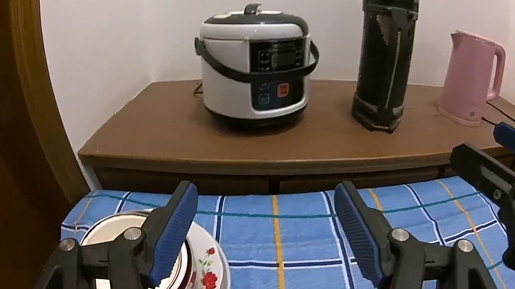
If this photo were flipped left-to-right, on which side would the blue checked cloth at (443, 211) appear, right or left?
left

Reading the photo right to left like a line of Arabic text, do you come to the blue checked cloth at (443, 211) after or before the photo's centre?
before

